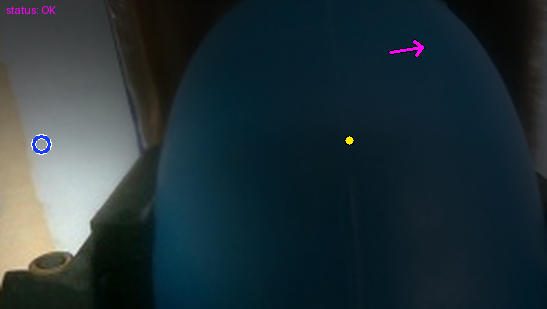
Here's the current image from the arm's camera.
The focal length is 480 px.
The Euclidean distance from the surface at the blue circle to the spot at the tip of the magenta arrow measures 0.28 m.
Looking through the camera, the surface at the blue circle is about 0.30 m away.
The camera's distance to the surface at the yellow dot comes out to 0.07 m.
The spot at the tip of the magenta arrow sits 0.08 m from the camera.
